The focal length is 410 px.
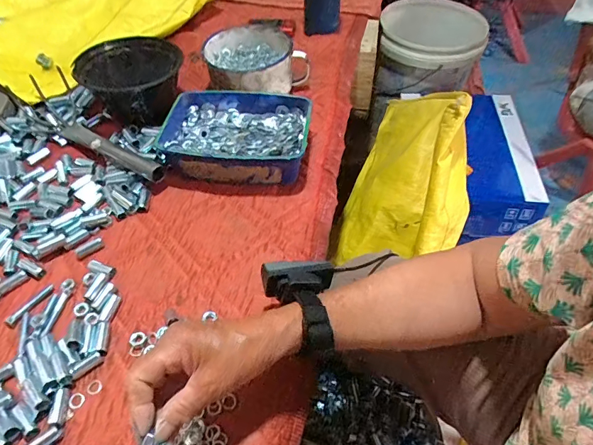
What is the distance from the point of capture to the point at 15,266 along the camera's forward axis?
496 millimetres

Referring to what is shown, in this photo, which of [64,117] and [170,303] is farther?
[64,117]

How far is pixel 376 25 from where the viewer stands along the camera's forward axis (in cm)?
87.1

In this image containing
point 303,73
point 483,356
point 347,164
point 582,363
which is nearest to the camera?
point 582,363

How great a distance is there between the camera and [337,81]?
2.432 ft

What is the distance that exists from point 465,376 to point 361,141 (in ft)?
3.161

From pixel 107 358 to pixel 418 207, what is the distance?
65.5 centimetres

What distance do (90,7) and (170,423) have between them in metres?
0.821

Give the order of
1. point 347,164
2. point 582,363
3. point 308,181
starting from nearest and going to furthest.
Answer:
point 582,363
point 308,181
point 347,164

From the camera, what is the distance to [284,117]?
0.610 m

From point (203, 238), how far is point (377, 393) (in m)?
0.336

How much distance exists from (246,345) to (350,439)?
0.303 metres

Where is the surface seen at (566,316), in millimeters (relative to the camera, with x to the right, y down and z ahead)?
(211, 74, 318)

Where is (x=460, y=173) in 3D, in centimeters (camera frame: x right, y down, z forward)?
(34.1, -10.1, 84.6)

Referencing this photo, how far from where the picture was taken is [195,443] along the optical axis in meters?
0.374

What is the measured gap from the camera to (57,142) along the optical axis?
2.093 ft

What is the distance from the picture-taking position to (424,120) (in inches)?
34.83

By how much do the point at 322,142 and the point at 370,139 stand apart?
71.6 cm

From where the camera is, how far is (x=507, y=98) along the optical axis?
3.601 ft

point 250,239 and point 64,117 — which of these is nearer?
point 250,239

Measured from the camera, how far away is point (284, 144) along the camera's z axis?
0.564m

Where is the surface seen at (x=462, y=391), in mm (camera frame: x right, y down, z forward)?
(192, 195, 468)

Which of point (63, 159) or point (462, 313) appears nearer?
point (462, 313)
